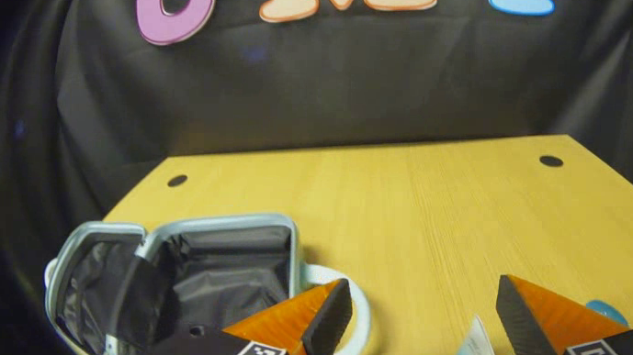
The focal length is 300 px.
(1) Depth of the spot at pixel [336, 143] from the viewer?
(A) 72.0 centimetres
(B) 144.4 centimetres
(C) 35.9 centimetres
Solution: A
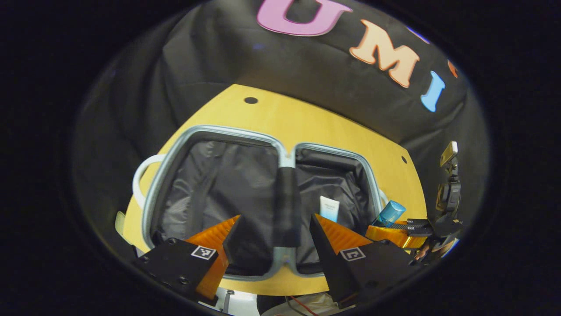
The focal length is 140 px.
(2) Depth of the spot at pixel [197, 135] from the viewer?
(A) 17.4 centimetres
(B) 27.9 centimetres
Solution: B
